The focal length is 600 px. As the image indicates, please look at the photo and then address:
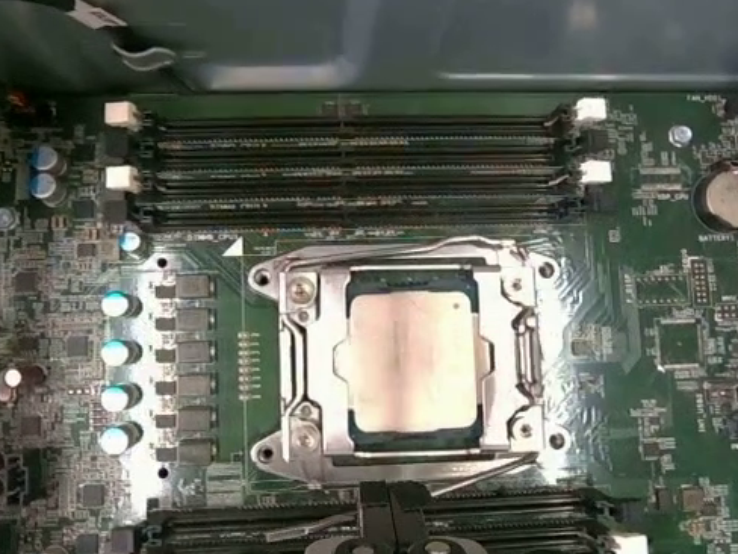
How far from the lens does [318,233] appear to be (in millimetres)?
197

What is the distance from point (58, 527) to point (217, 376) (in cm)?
6.6

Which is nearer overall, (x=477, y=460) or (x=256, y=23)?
(x=256, y=23)

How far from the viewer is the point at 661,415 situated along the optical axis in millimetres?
202

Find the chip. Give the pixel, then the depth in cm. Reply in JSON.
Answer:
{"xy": [415, 357], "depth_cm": 18.8}

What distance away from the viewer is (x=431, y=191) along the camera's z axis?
201mm

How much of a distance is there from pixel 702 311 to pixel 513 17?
119 mm

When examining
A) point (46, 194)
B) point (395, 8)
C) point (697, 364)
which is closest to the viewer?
point (395, 8)

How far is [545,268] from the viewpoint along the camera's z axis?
0.20 m

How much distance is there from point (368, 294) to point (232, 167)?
6.1cm

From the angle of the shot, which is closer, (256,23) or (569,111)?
(256,23)

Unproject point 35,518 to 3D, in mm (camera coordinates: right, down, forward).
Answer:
(-102, 74, 179)

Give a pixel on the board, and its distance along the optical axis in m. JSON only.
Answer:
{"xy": [690, 348], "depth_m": 0.205}

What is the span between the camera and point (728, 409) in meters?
0.20

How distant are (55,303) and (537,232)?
0.16 meters

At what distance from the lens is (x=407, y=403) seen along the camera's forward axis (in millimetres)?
186

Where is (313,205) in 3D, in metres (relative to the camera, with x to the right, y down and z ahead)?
(-0.018, -0.024, 0.197)

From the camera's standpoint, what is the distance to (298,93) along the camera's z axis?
0.20 meters

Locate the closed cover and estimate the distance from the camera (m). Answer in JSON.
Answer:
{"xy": [524, 361], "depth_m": 0.193}

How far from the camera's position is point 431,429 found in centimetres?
18.6
